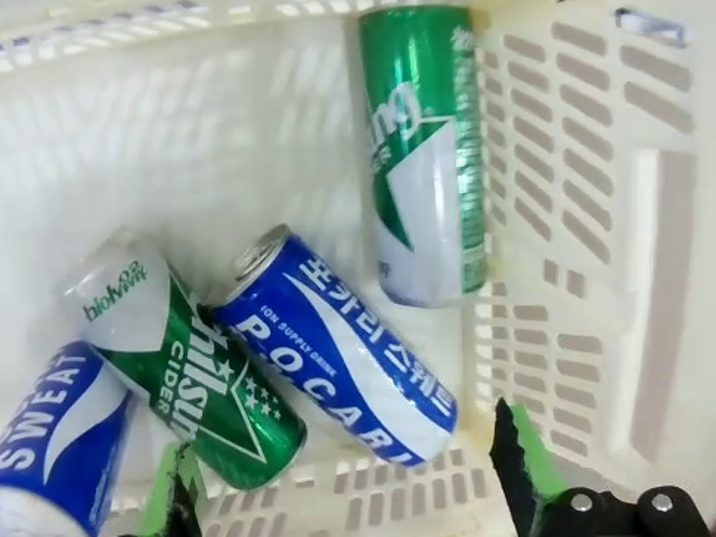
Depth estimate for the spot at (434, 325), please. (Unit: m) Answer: About 0.30 m.
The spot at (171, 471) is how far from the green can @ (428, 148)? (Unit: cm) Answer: About 16 cm.
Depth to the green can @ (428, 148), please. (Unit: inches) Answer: About 9 in.
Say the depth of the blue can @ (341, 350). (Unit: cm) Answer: About 23 cm.
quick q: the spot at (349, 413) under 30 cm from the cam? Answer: Yep.
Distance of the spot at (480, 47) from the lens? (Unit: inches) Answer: About 9 in.
